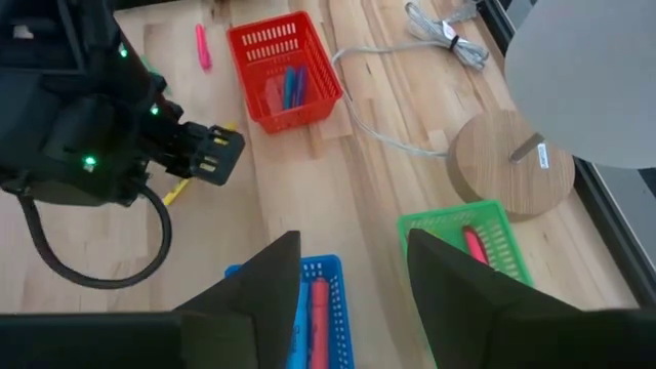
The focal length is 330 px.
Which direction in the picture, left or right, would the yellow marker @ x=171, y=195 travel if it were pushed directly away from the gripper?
Left.
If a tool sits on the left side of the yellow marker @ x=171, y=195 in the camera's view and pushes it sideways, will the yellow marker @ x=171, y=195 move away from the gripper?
No.
